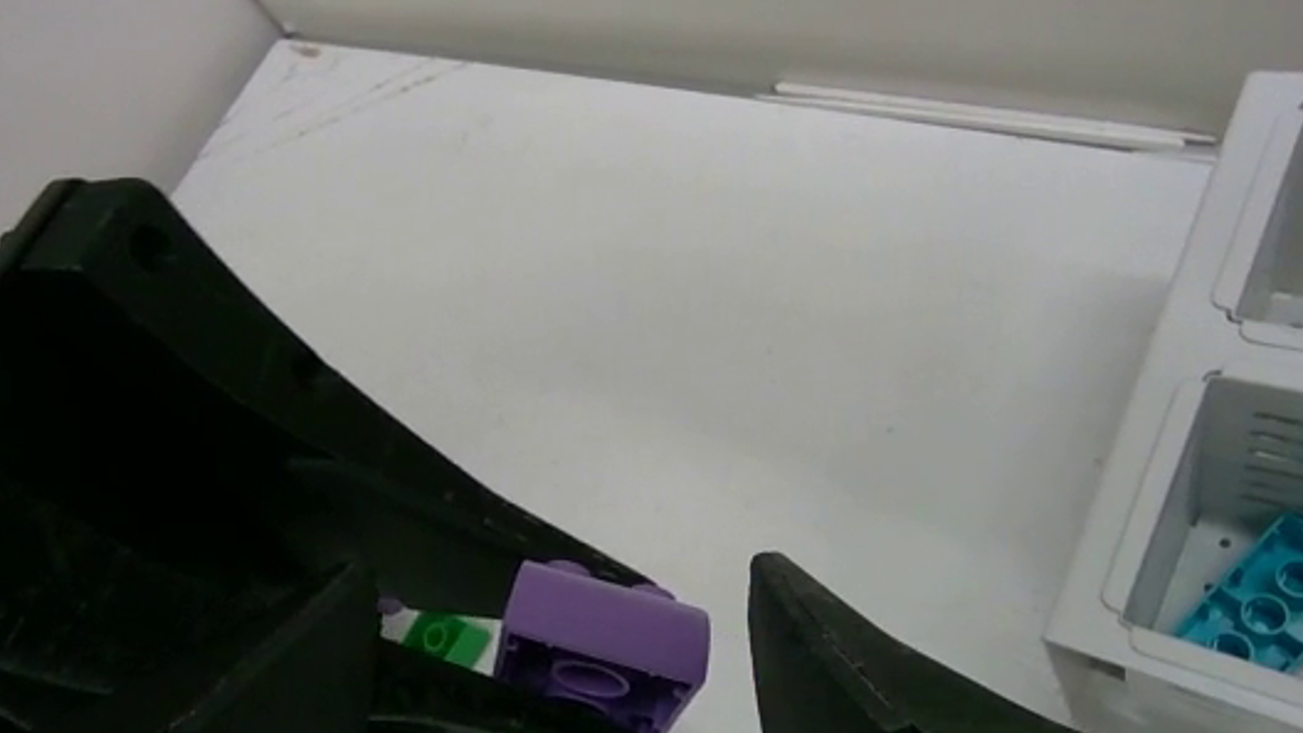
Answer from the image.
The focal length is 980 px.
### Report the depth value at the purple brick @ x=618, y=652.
Close to 146 mm.

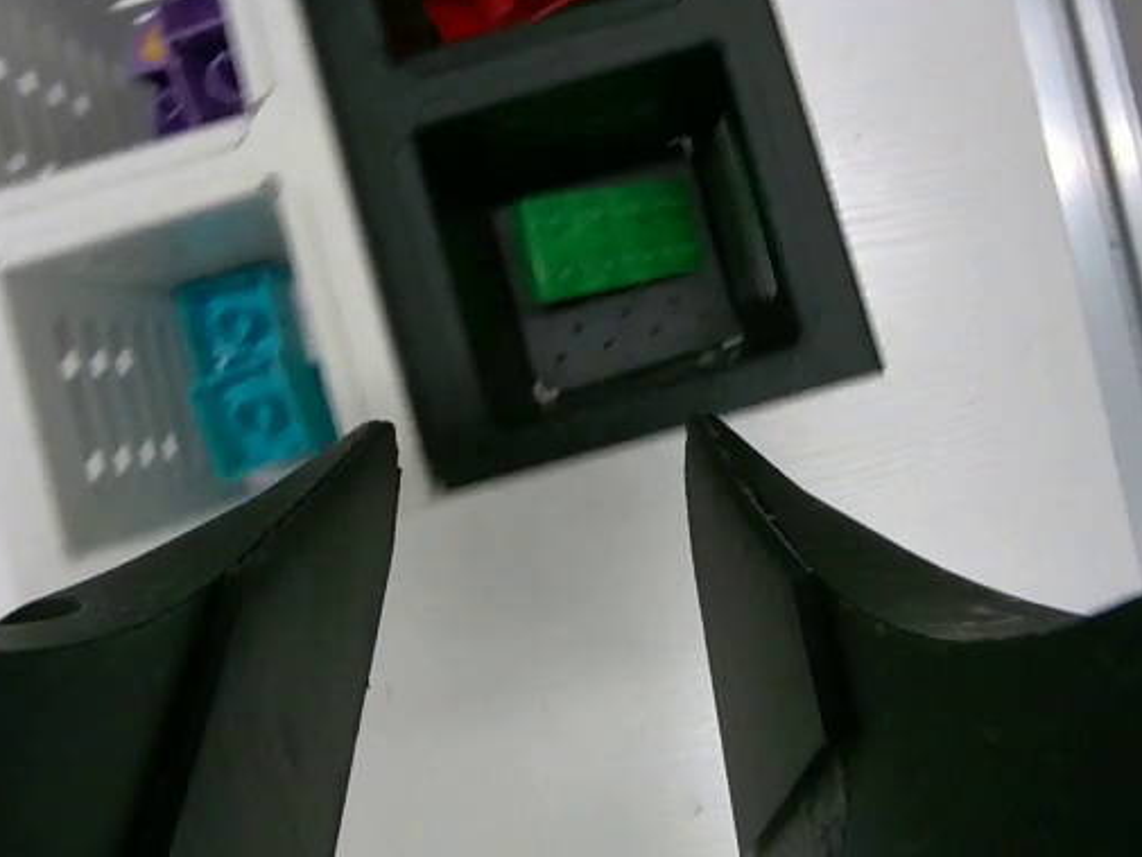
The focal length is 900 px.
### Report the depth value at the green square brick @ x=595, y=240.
Close to 278 mm.

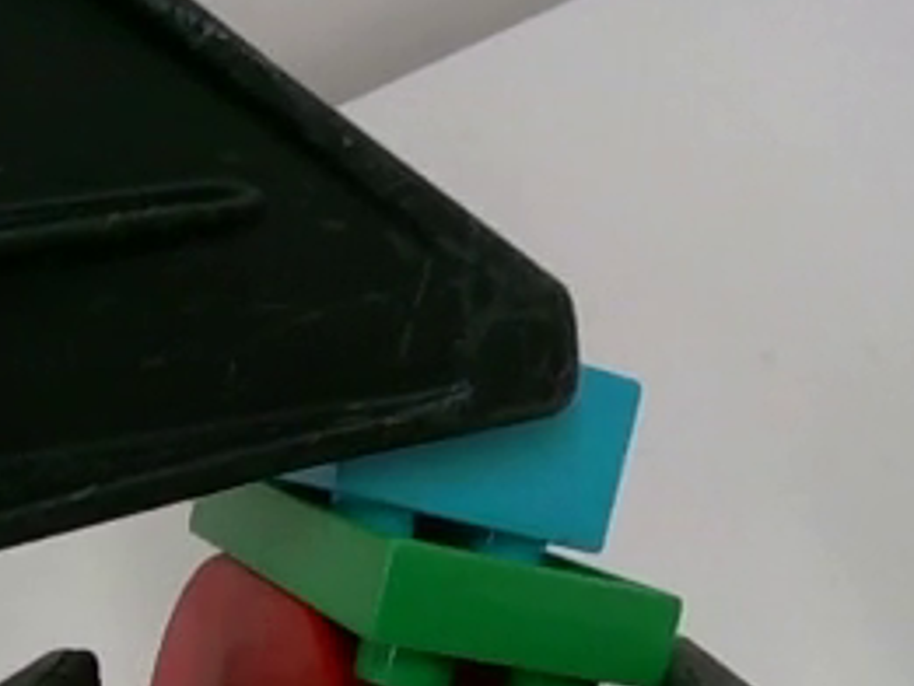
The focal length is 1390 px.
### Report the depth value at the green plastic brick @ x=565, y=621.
Close to 130 mm.

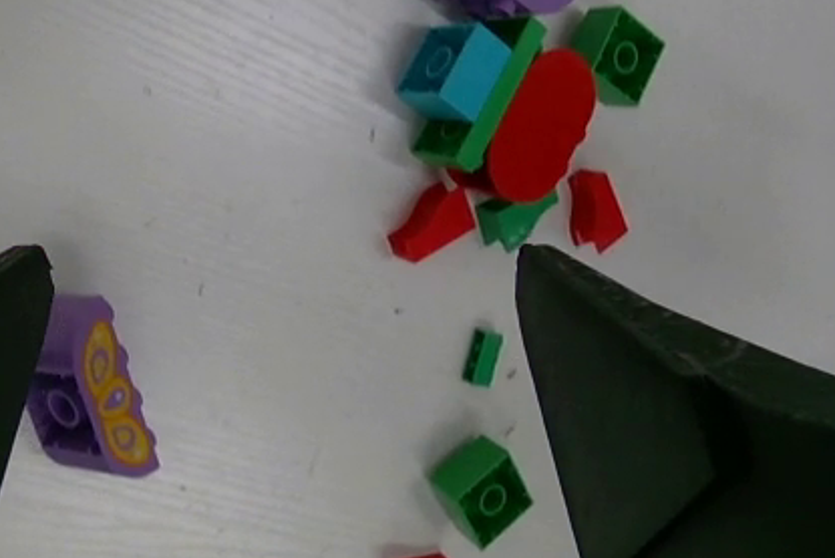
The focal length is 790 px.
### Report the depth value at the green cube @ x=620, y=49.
Close to 336 mm.

